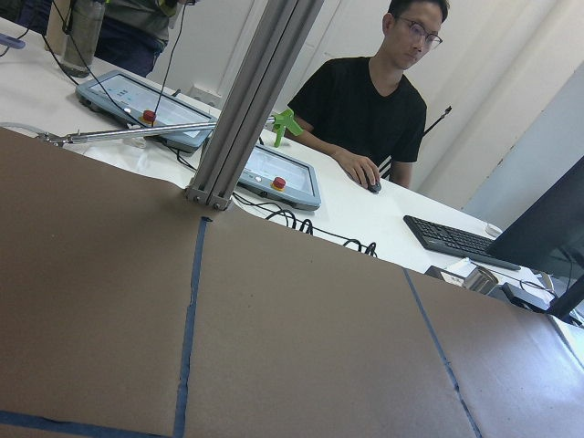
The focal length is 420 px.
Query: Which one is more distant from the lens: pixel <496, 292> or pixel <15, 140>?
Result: Pixel <496, 292>
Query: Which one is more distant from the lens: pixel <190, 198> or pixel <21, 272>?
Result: Pixel <190, 198>
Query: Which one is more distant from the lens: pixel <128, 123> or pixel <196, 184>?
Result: Pixel <128, 123>
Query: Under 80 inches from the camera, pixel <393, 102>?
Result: Yes
